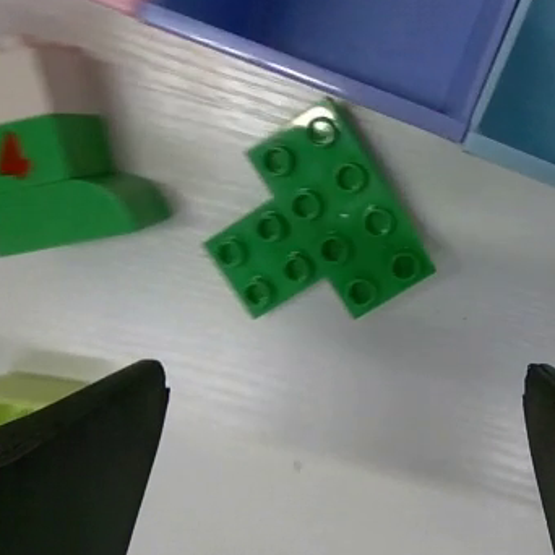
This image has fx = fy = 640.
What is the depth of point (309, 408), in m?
0.24
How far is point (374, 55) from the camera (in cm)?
20.1
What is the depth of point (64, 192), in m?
0.19
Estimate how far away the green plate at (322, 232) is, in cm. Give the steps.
True size ≈ 6.2 cm
Opposite edges: (257, 145), (359, 316)
Apparent size = √((359 - 257)² + (316 - 145)²) = 199 px
Depth = focal length × true size / apparent size = 640 × 6.2 / 199 = 19.9 cm
